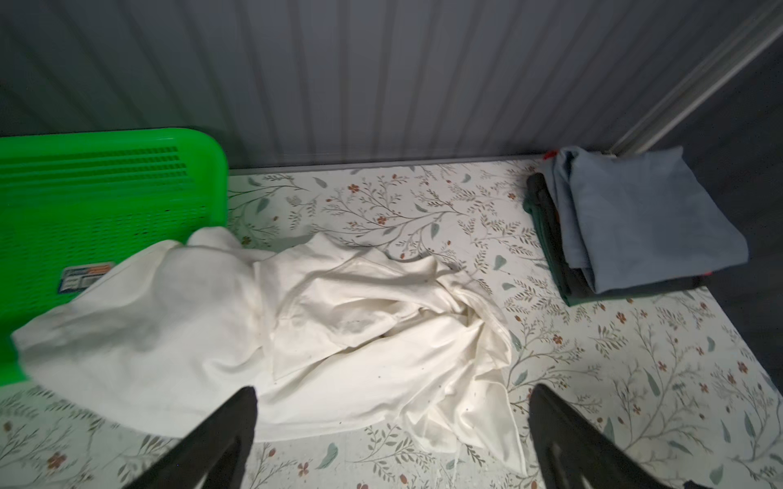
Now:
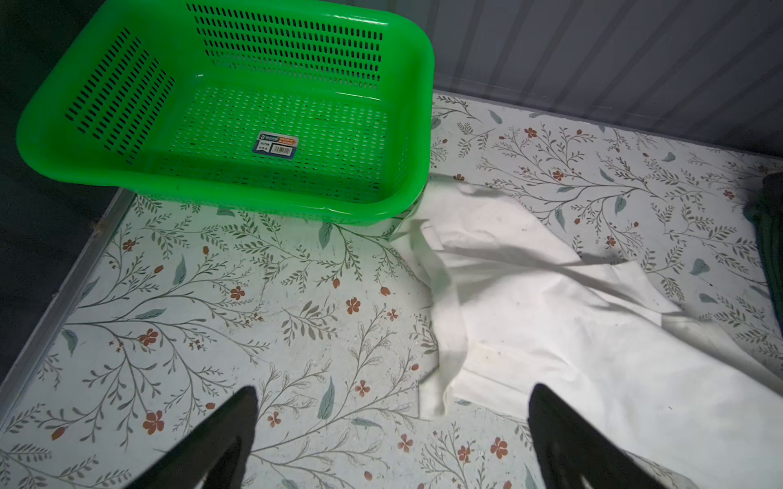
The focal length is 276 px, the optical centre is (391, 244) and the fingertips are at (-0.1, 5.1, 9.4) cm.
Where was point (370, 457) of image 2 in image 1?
out of view
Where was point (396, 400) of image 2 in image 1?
out of view
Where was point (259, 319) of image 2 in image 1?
[88, 479]
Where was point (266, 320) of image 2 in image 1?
[98, 476]
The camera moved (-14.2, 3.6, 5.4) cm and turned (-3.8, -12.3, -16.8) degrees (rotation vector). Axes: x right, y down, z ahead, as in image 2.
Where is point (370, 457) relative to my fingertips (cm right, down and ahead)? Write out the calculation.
In image 1: out of view, so can't triangulate
Depth ≈ 25.9 cm
Right of the camera ≈ -2.0 cm
Down from the camera ≈ 18.8 cm
From the fingertips = (right, down, depth) - fingertips = (-2.0, 18.8, 25.9) - (-0.1, 5.1, 9.4) = (-1.9, 13.7, 16.5) cm
Between the fingers? no
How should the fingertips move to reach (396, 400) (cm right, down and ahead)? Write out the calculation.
In image 1: out of view, so can't triangulate
Depth ≈ 27.8 cm
Right of the camera ≈ 0.5 cm
Down from the camera ≈ 14.8 cm
From the fingertips = (right, down, depth) - fingertips = (0.5, 14.8, 27.8) - (-0.1, 5.1, 9.4) = (0.6, 9.7, 18.4) cm
Between the fingers? no
